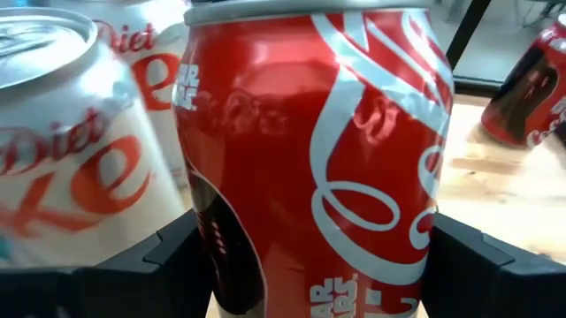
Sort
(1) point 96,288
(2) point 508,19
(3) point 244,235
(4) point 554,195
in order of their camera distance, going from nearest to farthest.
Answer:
1. (1) point 96,288
2. (3) point 244,235
3. (4) point 554,195
4. (2) point 508,19

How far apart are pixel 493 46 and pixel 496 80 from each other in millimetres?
2748

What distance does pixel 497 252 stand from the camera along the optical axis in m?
0.065

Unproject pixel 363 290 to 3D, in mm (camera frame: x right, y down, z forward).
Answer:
(18, 31, 68)

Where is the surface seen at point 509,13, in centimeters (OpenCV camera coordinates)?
(232.8, -152.9, 298.6)

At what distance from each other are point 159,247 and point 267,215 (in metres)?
0.027

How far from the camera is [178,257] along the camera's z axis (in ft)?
0.218

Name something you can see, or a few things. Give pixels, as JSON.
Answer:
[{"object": "Diet Coke can", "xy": [80, 168]}]

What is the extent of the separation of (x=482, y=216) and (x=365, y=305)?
237mm

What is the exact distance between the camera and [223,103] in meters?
0.057

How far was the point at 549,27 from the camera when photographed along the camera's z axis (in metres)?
0.260

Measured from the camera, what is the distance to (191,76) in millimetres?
62

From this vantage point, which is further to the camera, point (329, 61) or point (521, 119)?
point (521, 119)

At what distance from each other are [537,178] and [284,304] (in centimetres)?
33.2

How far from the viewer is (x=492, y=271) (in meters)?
0.060

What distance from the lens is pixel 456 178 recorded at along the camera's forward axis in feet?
0.922

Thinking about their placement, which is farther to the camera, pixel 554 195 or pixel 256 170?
pixel 554 195

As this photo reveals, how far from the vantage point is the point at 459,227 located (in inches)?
3.10
